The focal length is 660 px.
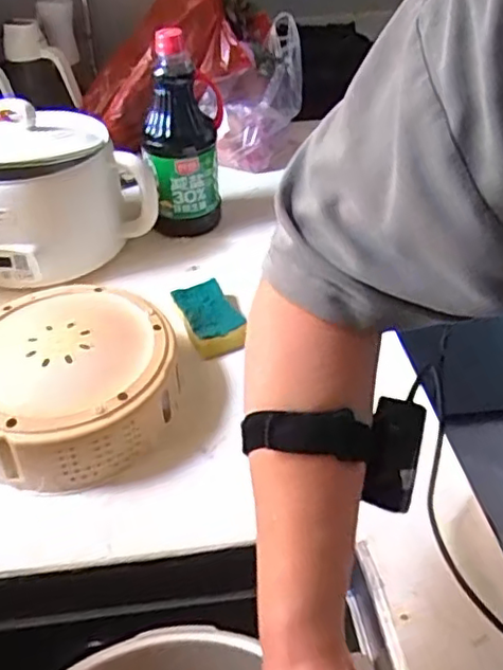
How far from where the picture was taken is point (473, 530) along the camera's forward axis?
0.557 m

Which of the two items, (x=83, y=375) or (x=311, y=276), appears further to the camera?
(x=83, y=375)

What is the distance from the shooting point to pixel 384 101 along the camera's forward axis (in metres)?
0.311

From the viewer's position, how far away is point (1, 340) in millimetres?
621

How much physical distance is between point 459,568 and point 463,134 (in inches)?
14.90

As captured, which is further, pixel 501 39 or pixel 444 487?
pixel 444 487

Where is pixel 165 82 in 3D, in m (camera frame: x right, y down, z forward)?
(-0.102, -0.301, 0.760)

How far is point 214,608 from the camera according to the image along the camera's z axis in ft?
1.908

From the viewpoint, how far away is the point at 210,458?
1.994ft

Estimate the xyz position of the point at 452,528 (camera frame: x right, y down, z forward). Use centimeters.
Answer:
(16.1, 15.4, 55.8)

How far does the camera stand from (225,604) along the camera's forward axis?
1.909 feet

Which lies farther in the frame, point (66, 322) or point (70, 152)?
point (70, 152)

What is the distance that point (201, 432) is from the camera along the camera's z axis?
2.043ft

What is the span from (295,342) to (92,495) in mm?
287

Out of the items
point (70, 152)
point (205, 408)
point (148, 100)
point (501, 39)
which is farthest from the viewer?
point (148, 100)

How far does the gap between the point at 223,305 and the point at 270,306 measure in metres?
0.356

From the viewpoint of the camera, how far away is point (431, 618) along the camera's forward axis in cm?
49.4

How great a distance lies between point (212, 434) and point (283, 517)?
0.250 meters

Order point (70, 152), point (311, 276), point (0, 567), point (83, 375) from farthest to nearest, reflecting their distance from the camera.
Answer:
point (70, 152)
point (83, 375)
point (0, 567)
point (311, 276)

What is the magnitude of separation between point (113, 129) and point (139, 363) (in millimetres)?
522

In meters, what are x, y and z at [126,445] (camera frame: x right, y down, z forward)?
(-0.108, 0.094, 0.581)

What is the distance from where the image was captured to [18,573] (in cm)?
52.9

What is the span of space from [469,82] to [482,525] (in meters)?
0.397
